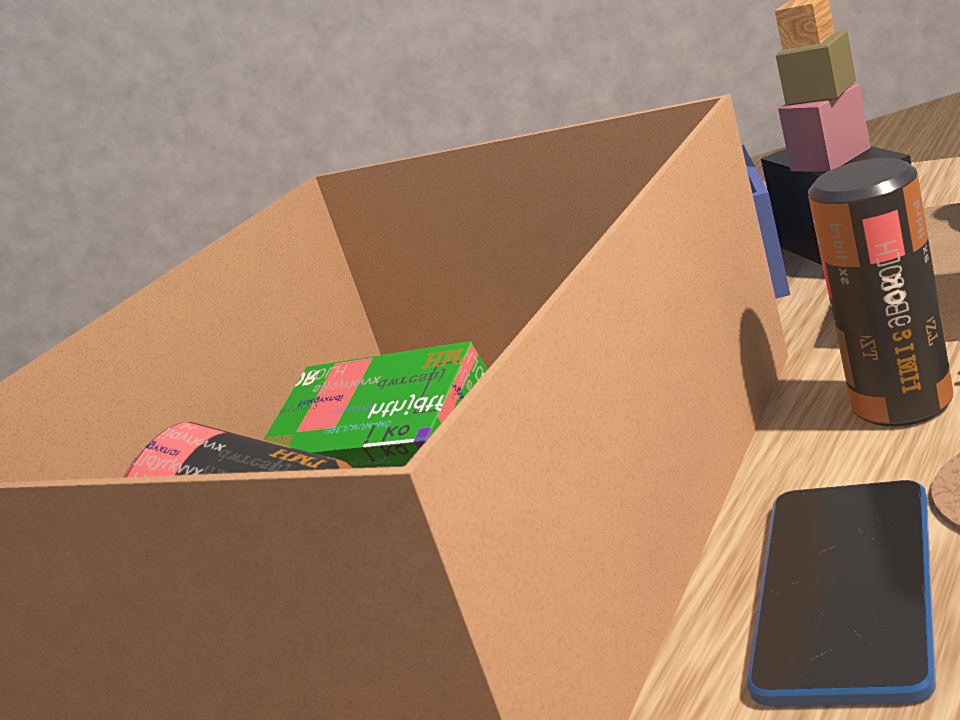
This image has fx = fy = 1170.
From the camera, how far is the block at [804, 22]? A rough figure will do.
78 cm.
If you stretched a string from the can at [882, 290] straight to pixel [830, 558], how long would it be? A rough figure will do.
15 cm.
I'd like to know the distance between the block at [804, 22] and the phone at [845, 599]. A rough figure will do.
44 cm.
Say how far pixel [811, 632] is from pixel [495, 117]. A rough figure will do.
305 cm.
Which is closer to the camera if you compare pixel [225, 347] and the can at [882, 290]?
The can at [882, 290].
Find the distance between the phone at [845, 599] and the camera. A rough figure will do.
49 cm.
Give me the range from the camera to pixel [811, 632]. A rough figure will do.
48 cm.
Quick one: depth of pixel [175, 606]? A rough figure will do.
44 cm.
